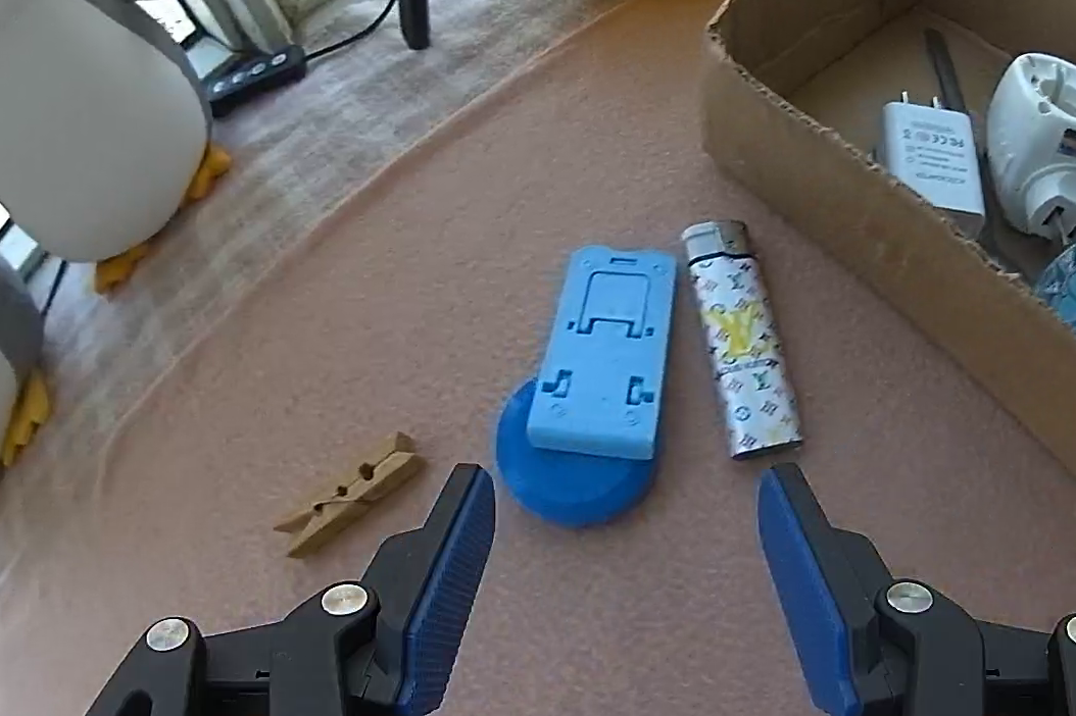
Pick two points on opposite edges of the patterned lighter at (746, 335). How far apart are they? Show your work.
Physical size ~ 2.3 cm
Edge pixels: (707, 345), (777, 328)
Size in the image = sqrt((777 - 707)**2 + (345 - 328)**2) = 72 px
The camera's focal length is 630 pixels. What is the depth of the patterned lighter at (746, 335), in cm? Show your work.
Depth = focal length * physical size / size in the image = 630 * 2.3 / 72 = 20.1 cm
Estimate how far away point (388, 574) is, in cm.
8.2
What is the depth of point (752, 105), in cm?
17.7
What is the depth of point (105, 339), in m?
0.237
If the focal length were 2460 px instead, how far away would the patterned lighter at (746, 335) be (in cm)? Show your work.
Depth = focal length * physical size / size in the image = 2460 * 2.3 / 72 = 78.6 cm
